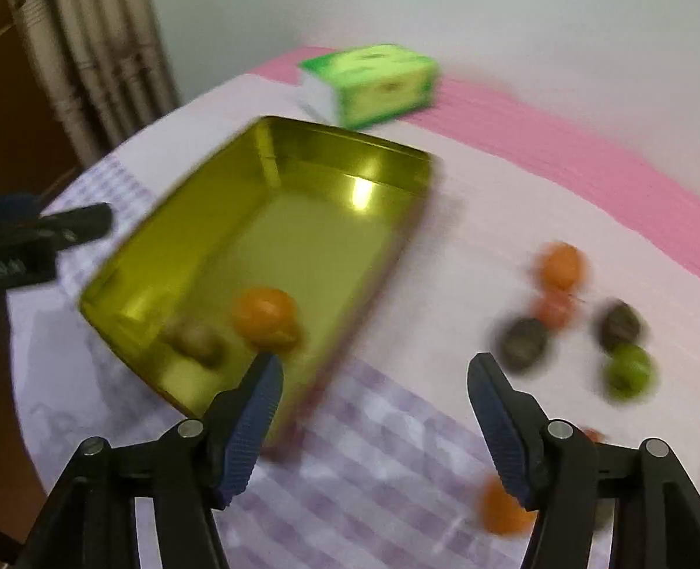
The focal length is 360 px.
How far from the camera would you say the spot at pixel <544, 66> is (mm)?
334
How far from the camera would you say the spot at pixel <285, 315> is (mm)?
210
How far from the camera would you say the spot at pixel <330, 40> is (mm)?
512
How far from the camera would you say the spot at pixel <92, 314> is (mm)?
212
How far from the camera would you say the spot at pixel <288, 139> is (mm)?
310
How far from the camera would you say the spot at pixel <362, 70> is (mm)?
315
